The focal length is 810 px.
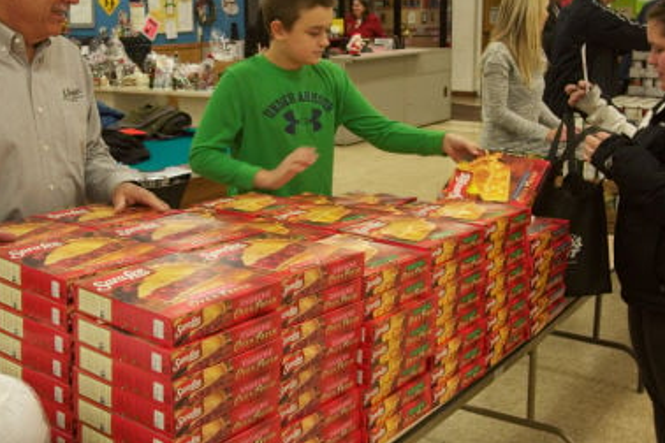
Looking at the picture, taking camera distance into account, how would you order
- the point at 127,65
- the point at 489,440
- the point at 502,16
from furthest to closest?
the point at 127,65
the point at 502,16
the point at 489,440

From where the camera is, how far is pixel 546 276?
2.24 meters

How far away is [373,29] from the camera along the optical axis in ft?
38.3

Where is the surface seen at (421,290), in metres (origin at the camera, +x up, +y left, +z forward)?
(-0.13, -0.17, 1.56)

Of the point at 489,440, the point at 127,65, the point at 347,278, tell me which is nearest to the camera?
the point at 347,278

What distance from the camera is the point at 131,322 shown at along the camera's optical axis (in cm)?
110

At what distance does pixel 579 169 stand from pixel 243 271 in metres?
1.39

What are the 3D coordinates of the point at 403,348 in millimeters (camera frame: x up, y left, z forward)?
(-238, -132, 1546)

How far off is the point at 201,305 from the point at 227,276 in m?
0.12

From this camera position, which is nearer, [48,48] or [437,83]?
[48,48]

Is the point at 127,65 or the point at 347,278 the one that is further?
the point at 127,65

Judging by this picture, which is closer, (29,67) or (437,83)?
(29,67)

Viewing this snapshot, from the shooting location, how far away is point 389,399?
1.53 metres

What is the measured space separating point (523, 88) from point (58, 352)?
9.61 ft

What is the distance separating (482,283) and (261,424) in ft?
2.41

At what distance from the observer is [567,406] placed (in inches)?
134

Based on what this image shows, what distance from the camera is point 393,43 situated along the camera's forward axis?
10.3 m

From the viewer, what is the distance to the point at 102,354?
1.15m

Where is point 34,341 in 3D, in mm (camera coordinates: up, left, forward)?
(-191, 473, 1277)

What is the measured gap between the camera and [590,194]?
2293 mm

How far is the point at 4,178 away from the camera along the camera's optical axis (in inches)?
71.0

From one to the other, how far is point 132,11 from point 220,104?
30.6 feet

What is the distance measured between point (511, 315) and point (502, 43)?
2054 millimetres
